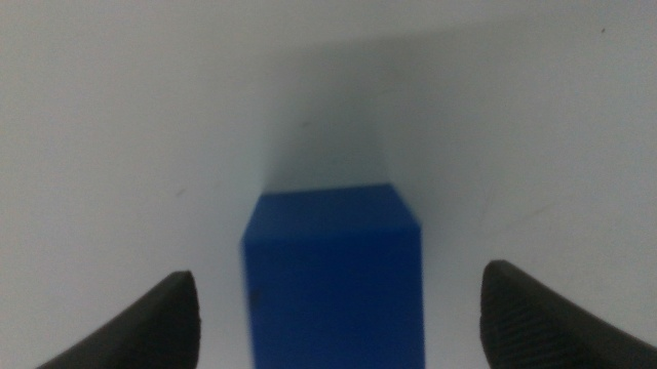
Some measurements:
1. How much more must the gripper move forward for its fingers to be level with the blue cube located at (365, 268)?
2.7 cm.
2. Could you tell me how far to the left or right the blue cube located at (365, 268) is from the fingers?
0.8 cm to the right.
